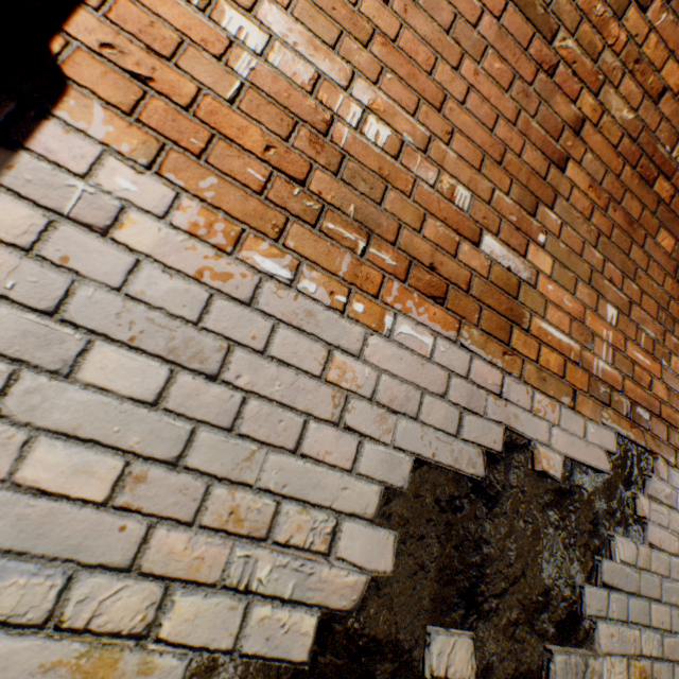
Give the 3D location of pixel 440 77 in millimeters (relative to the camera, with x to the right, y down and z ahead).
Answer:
(353, -912, 1184)

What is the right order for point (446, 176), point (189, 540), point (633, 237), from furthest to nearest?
point (633, 237) → point (446, 176) → point (189, 540)

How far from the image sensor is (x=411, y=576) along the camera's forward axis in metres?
0.85

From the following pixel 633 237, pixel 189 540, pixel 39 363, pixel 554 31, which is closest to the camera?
pixel 39 363

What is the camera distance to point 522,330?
123cm

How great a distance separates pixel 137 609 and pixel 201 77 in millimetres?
1144

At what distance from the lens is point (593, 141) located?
1.48 meters

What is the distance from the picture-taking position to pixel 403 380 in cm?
96

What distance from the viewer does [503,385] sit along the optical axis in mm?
1142

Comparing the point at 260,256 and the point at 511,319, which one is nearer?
the point at 260,256

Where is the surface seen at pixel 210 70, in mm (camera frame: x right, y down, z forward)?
(-322, -671, 847)

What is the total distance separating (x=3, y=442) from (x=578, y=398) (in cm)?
167

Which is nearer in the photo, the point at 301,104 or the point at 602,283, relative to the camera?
the point at 301,104

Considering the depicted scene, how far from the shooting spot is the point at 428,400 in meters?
0.99

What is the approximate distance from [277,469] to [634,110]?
212 cm

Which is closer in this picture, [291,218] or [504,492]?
[291,218]

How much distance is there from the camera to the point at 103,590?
587 millimetres

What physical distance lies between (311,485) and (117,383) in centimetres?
46

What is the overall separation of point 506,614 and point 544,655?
193 mm

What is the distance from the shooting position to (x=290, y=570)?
0.72m

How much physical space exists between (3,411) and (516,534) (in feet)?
4.24

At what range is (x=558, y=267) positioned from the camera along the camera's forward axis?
54.4 inches

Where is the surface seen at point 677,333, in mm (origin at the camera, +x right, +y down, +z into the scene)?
(1742, -30, 1750)
